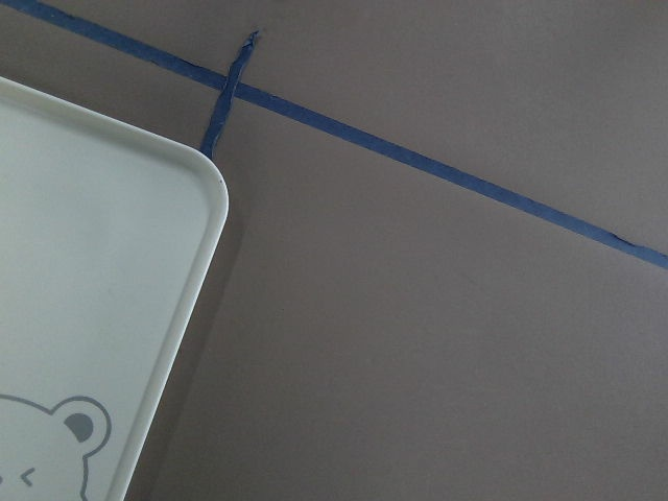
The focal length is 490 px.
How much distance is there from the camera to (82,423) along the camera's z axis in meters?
0.28

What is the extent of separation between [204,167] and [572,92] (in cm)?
26.7

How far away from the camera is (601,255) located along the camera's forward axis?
0.35 metres

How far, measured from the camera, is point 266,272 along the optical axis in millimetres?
303

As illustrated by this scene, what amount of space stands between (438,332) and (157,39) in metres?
0.26

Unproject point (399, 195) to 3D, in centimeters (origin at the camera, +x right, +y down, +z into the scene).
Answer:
(4.3, -3.8, 32.3)

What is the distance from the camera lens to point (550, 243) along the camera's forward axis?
1.126 ft

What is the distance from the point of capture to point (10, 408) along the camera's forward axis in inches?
10.59

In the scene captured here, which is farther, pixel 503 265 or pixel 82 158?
pixel 503 265

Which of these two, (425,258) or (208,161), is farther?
(425,258)

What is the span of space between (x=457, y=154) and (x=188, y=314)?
0.670 feet

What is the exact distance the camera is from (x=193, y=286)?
0.29m

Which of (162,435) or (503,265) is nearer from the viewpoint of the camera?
(162,435)

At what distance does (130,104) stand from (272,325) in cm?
15.9

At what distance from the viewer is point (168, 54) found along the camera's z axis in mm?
298

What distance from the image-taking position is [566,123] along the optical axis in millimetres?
350

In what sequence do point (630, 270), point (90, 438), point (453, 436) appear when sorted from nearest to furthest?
1. point (90, 438)
2. point (453, 436)
3. point (630, 270)

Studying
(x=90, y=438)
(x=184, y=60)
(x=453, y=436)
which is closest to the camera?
(x=90, y=438)

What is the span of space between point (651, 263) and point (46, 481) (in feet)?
1.39

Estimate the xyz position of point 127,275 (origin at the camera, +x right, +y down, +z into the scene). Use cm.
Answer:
(-12.1, 1.3, 28.3)

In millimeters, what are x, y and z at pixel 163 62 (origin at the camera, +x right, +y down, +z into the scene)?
(-105, -117, 297)

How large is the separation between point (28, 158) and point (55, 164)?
0.01 m

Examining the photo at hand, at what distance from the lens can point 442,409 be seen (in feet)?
1.06
